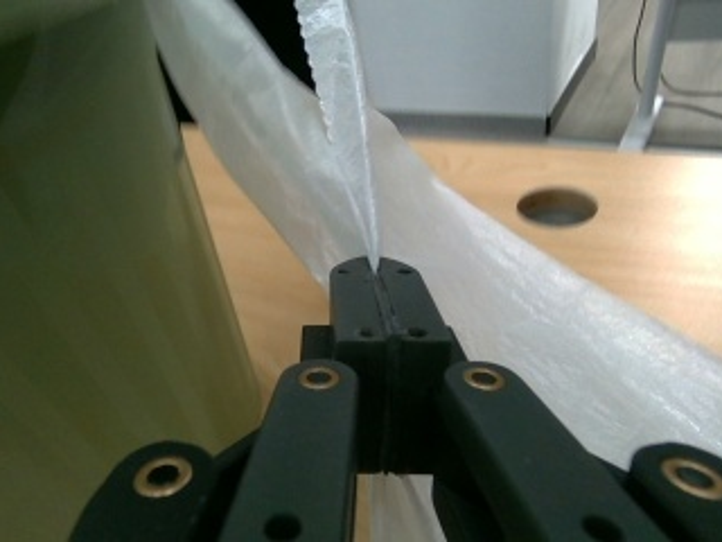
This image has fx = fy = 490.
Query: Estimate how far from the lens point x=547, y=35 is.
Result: Approximately 1.512 meters
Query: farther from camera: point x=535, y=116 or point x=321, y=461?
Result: Point x=535, y=116
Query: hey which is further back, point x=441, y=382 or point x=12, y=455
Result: Point x=12, y=455
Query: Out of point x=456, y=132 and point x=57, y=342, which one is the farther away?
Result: Point x=456, y=132
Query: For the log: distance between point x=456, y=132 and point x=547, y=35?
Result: Approximately 0.406 meters
